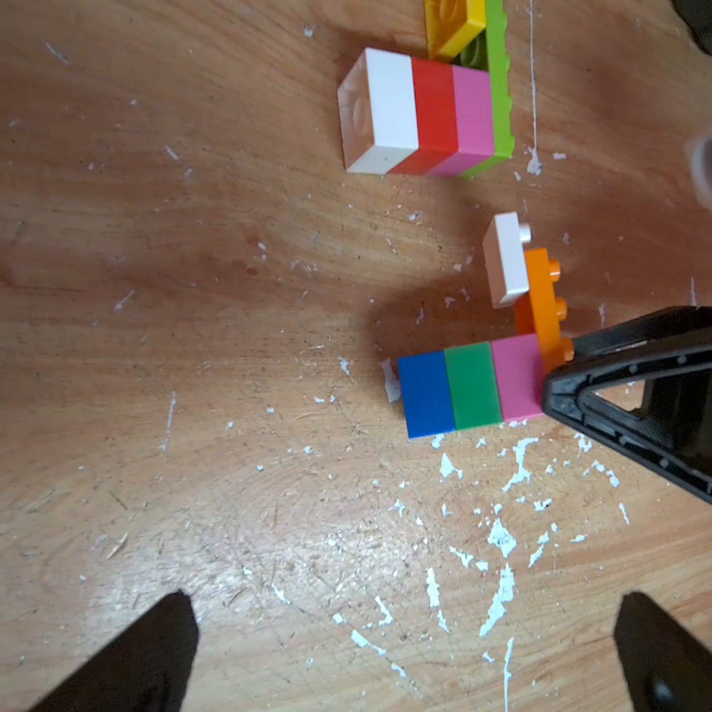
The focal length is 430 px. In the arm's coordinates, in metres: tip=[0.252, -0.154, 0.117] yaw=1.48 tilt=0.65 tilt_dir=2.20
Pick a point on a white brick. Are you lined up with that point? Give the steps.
White brick: at (504, 267)
Going straight down, the gripper lands at: (286, 486)
Offset right in the picture ≈ 0.081 m
Offset up in the picture ≈ 0.086 m
Picture right, in the arm's axes = (cos(yaw), sin(yaw)) = (cos(1.48), sin(1.48)) = (0.091, 0.996)
Picture up, in the arm's axes = (-sin(yaw), cos(yaw)) = (-0.996, 0.091)
Move = offset right × picture right + offset up × picture up = 0.081 × (0.091, 0.996) + 0.086 × (-0.996, 0.091) = (-0.078, 0.089) m
Target = tip + move = (0.252, -0.154) + (-0.078, 0.089) = (0.174, -0.065) m
Length of the move = √((-0.078)² + 0.089²) = 0.118 m
Lined up (within 0.02 m)? 0.118 ≥ 0.02, so no
